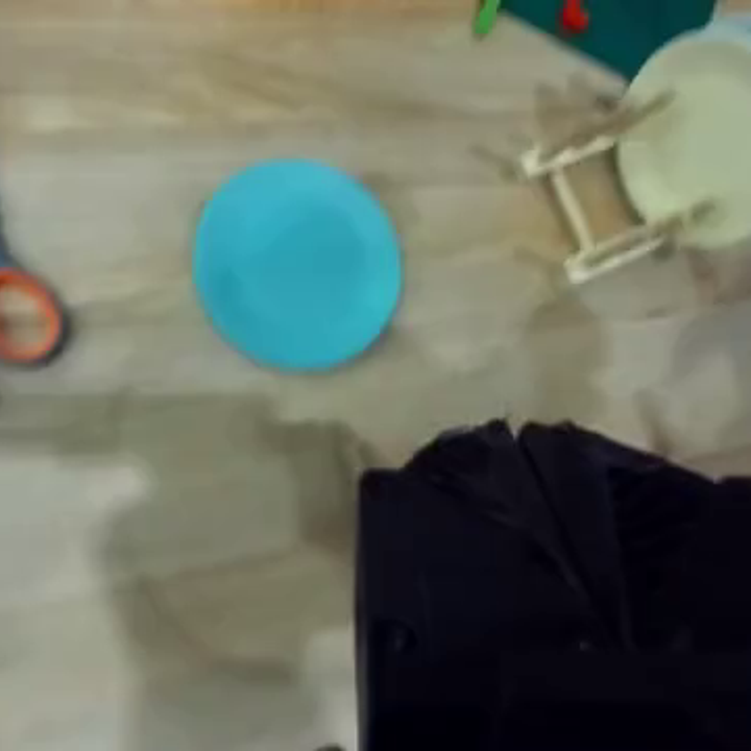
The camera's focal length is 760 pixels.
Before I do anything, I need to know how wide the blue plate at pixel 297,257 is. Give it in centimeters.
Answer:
11.4
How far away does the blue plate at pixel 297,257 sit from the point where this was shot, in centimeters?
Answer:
41.4
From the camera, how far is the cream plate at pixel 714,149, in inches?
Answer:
16.4
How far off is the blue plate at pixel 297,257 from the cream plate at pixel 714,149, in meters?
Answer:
0.237
